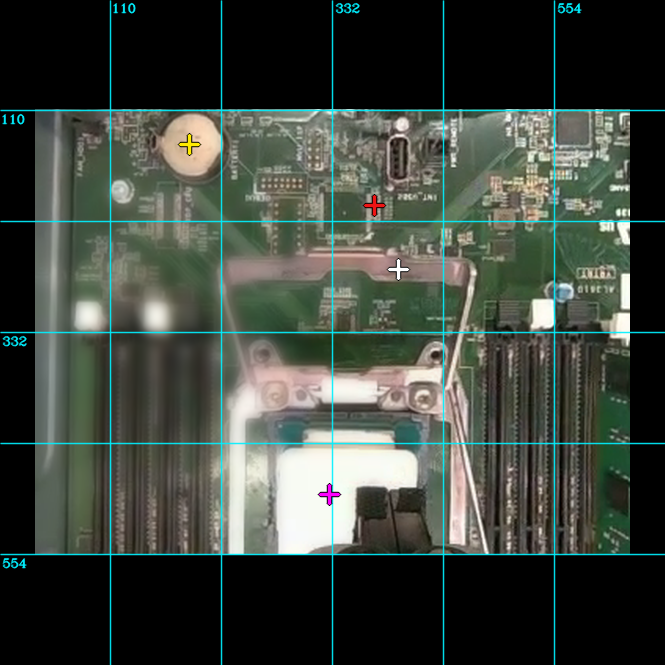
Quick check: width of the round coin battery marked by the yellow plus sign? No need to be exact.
21 millimetres
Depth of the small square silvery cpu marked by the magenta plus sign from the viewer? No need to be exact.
190 millimetres
